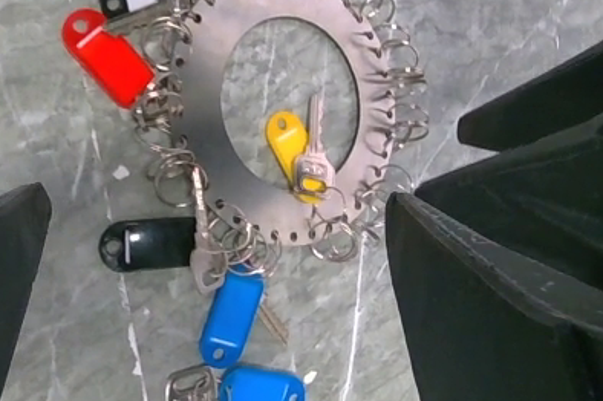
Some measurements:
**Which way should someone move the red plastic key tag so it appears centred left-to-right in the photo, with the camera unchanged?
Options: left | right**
right

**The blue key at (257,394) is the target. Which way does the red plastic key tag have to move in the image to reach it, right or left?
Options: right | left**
right

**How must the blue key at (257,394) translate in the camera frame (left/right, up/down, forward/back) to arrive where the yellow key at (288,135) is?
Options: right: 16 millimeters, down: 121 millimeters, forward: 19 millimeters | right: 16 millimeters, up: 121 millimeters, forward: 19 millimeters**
right: 16 millimeters, up: 121 millimeters, forward: 19 millimeters

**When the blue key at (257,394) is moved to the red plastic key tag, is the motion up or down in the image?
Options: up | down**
up

